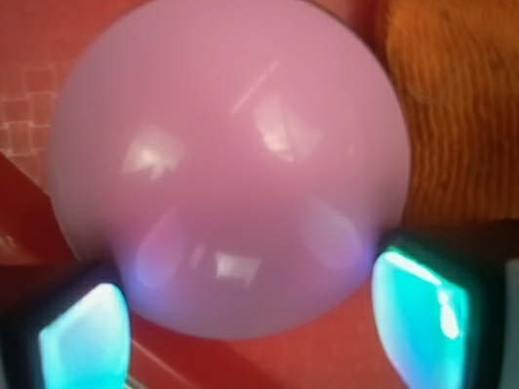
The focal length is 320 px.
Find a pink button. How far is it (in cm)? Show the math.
Location: (231, 150)
Edges: (105, 31), (357, 287)
Apparent size = sqrt((357 - 105)^2 + (287 - 31)^2) = 359 px
Physical size ≈ 6.8 cm
Depth = focal length * physical size / apparent size = 320 * 6.8 / 359 = 6.1 cm
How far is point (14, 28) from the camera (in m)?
0.086
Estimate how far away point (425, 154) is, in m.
0.075
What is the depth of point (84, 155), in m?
0.058
